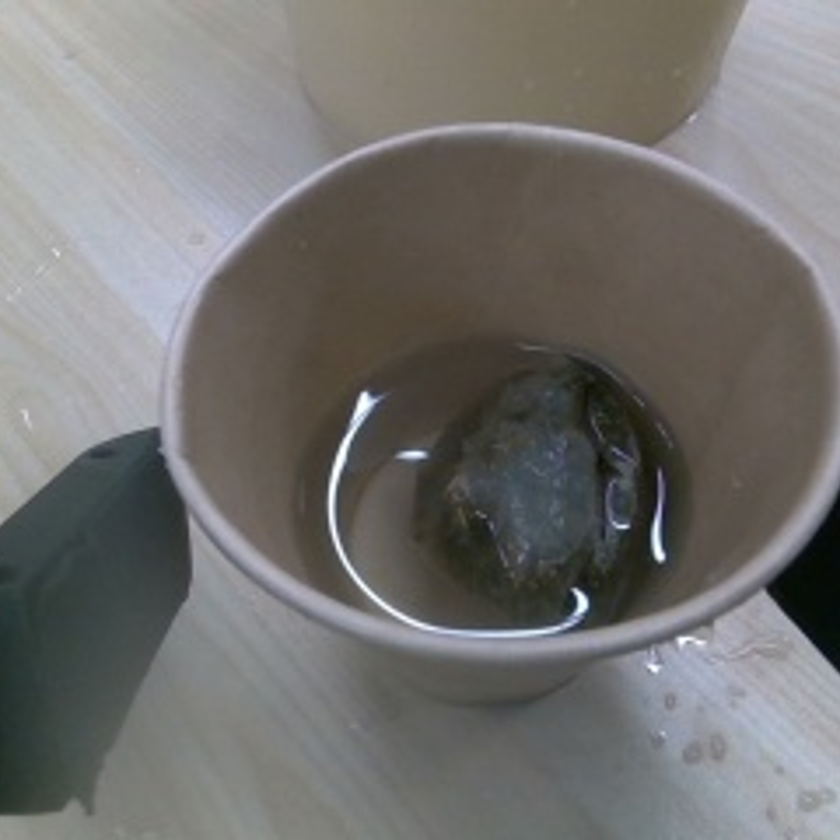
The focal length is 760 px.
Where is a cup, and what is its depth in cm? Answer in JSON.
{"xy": [596, 64], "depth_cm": 18.1}
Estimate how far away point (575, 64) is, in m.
0.180
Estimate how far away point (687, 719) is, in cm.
14.1
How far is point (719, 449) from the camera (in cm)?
11.0
